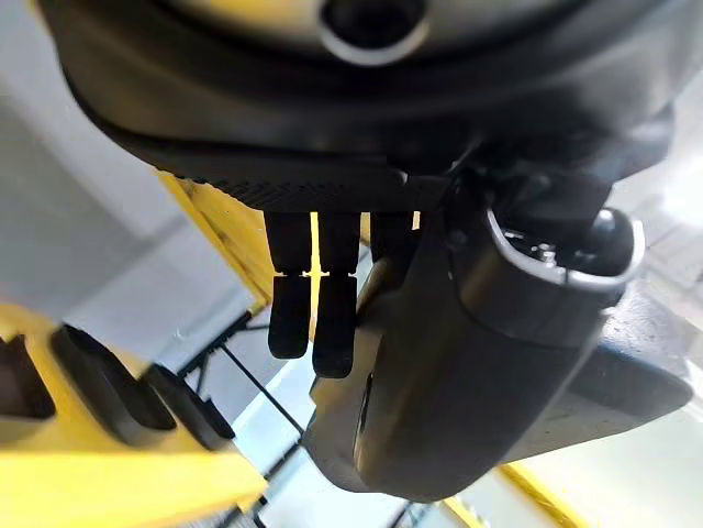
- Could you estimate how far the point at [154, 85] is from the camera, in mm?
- 51 millimetres
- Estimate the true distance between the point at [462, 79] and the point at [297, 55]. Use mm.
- 24 millimetres
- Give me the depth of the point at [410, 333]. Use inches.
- 2.9 inches
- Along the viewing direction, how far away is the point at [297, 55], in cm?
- 4.7 centimetres
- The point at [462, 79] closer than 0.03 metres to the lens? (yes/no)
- no
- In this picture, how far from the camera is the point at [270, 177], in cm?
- 6.3 centimetres
